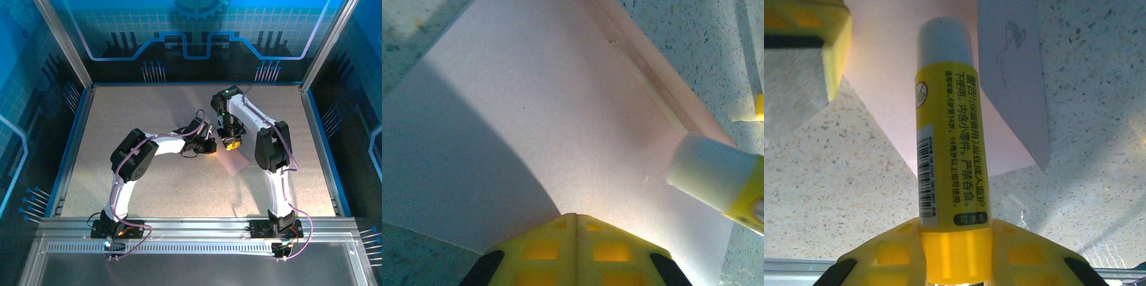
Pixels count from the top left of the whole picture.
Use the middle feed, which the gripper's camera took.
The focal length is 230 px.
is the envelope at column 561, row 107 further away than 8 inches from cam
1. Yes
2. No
2
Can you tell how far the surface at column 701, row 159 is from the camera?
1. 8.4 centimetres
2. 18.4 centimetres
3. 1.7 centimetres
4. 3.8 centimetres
1
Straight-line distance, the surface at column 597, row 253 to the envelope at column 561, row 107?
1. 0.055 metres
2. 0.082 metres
1
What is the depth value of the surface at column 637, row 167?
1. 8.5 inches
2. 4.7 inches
2
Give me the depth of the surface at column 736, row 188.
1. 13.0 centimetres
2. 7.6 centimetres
2
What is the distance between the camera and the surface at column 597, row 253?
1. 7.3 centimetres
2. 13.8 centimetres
1
